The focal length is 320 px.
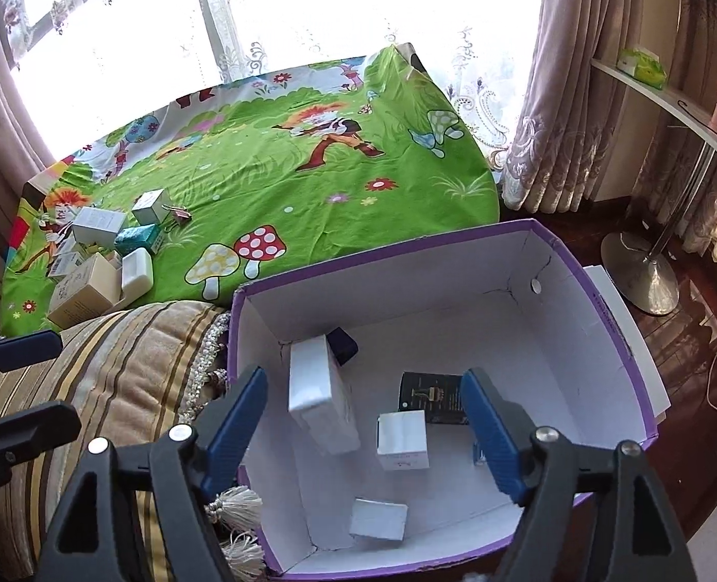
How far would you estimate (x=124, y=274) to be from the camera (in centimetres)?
28.2

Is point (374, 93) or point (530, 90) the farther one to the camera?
point (530, 90)

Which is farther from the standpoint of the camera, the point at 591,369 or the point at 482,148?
the point at 482,148

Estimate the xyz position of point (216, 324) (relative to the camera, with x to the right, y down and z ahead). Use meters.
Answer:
(-0.124, 0.030, 0.257)

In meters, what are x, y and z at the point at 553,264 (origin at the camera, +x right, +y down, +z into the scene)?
(0.193, -0.026, 0.270)

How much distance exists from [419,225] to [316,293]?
11.8 cm

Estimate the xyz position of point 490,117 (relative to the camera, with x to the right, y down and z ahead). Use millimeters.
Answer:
(453, -599, 910)

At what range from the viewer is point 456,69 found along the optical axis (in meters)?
0.72

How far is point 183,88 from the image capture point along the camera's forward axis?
647mm

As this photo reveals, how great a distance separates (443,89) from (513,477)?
3.260ft

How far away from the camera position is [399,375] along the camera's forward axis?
321 mm

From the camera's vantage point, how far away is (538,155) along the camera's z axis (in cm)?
81.8

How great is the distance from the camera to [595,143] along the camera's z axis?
0.77 m

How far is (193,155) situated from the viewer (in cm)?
49.4

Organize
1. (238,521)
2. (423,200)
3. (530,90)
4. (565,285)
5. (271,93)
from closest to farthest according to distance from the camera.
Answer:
1. (238,521)
2. (565,285)
3. (423,200)
4. (271,93)
5. (530,90)

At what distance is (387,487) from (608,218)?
1.48 meters

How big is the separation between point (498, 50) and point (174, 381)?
1046 millimetres

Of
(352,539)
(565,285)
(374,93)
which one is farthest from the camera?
(374,93)

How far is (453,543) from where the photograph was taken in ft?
0.56

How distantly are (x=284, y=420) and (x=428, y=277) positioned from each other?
204 mm

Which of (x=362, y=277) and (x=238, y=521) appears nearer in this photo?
(x=238, y=521)

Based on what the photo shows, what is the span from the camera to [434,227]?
295 millimetres

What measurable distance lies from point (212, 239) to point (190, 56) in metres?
0.69
